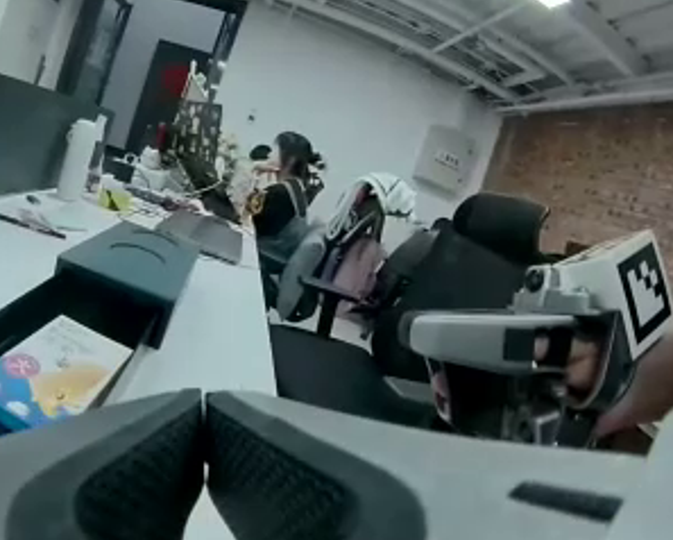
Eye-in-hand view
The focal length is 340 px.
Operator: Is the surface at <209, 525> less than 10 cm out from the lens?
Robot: no
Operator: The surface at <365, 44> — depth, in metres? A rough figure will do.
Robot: 3.41 m
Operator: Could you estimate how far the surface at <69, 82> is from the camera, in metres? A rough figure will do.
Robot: 2.63 m
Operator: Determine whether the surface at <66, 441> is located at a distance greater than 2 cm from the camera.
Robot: yes
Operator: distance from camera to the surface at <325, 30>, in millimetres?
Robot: 3255 mm
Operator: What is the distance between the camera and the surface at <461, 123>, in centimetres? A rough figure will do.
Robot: 395 cm
